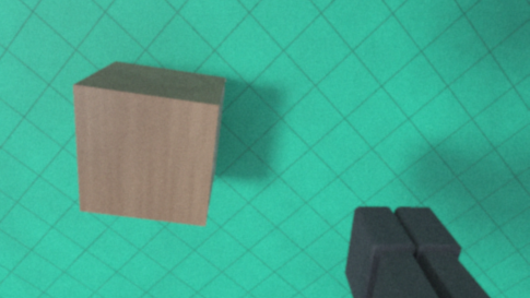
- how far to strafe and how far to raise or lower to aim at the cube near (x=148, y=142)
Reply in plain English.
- Move 6.5 cm left and 1.9 cm up to align with the cube near (x=148, y=142).
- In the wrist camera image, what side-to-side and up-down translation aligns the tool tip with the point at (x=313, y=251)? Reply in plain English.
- 0.7 cm left and 4.8 cm down, then it's aligned.
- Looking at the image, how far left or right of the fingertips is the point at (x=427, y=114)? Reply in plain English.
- About 3.3 cm right.
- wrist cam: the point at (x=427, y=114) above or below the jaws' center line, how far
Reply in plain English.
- 1.5 cm up in the wrist view.
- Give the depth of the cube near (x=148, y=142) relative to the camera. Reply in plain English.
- 11.7 cm, roughly.
